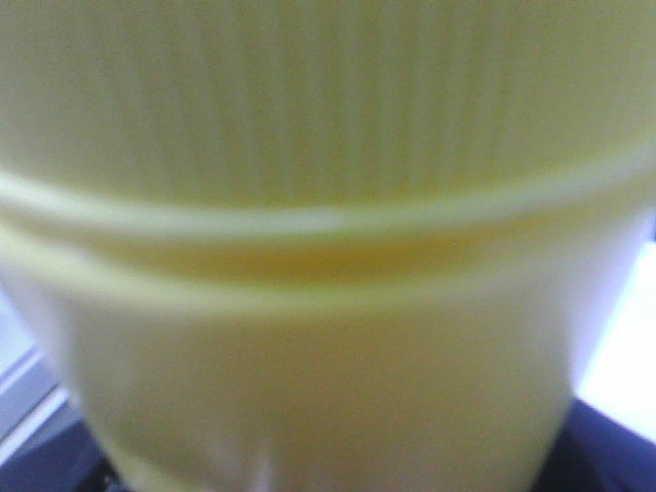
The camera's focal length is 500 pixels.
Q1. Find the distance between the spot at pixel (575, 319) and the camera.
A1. ~20.6 centimeters.

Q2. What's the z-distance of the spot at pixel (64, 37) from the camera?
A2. ~7.6 centimeters.

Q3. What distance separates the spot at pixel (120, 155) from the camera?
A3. ~8.6 centimeters.

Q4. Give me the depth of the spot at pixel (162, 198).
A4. ~8.8 centimeters.

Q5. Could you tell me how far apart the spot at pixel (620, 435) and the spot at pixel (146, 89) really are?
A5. ~9.2 centimeters.

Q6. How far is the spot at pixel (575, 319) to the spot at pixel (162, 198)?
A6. ~18.0 centimeters.

